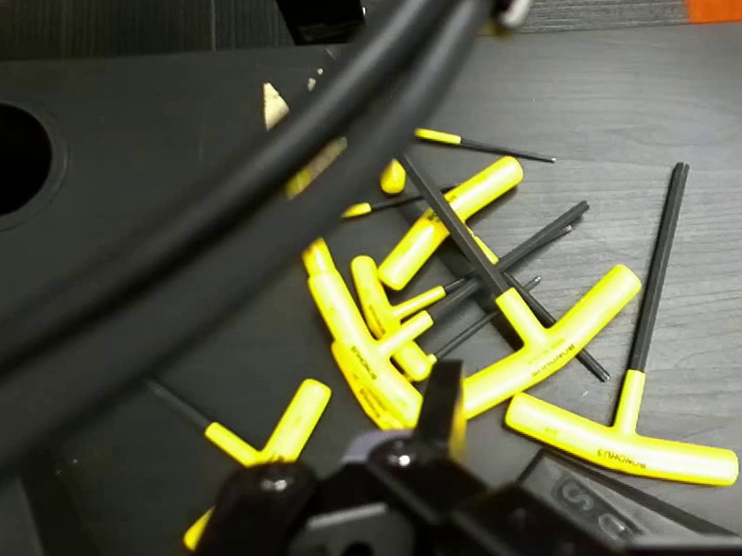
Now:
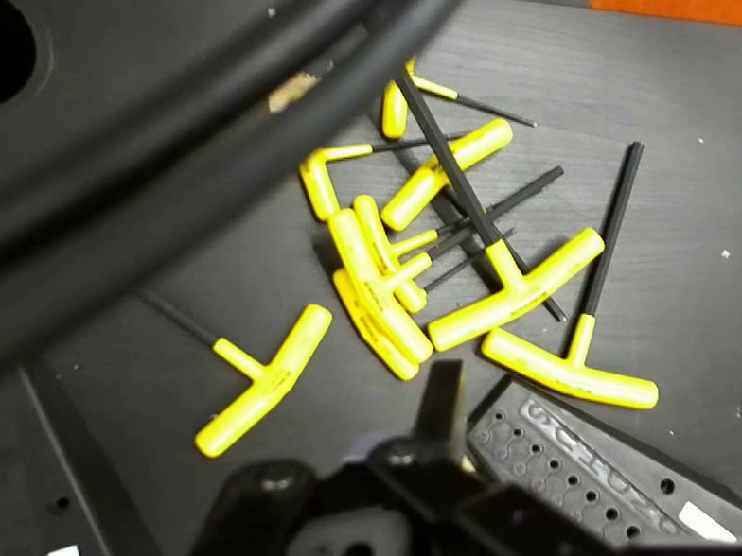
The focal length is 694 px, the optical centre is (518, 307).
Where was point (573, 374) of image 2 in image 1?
[619, 444]
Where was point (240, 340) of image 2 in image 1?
[237, 425]
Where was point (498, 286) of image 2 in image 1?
[518, 344]
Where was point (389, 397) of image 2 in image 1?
hidden
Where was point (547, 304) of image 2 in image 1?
[584, 361]
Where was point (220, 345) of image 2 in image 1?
[211, 430]
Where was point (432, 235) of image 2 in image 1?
[438, 293]
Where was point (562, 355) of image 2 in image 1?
[608, 422]
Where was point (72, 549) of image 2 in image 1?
out of view
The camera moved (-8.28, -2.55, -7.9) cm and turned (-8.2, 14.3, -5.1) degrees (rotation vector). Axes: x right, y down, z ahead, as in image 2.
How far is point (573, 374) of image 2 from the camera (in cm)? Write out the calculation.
In image 1: (619, 444)
Lens distortion: small
Without the rotation = (619, 444) rotated by (8.2, -14.3, 5.1) degrees = (437, 343)
Disparity in x = 437 - 573 = -136 px
Pixels from centre = 437 - 518 = -81 px
Depth = (focal length · move right - pixels from centre · move ahead) / disparity = (694 · (-8.28) - (-81) · (-7.9)) / (-136) = (-5746.32 - 639.9) / (-136) = -6386.22 / (-136) = 47.0 cm
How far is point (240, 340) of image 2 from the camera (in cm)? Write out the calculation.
In image 1: (237, 425)
Lens distortion: small
Without the rotation = (237, 425) rotated by (8.2, -14.3, 5.1) degrees = (6, 297)
Disparity in x = 6 - 240 = -234 px
Pixels from centre = 6 - 518 = -512 px
Depth = (focal length · move right - pixels from centre · move ahead) / disparity = (694 · (-8.28) - (-512) · (-7.9)) / (-234) = (-5746.32 - 4044.8) / (-234) = -9791.12 / (-234) = 41.8 cm
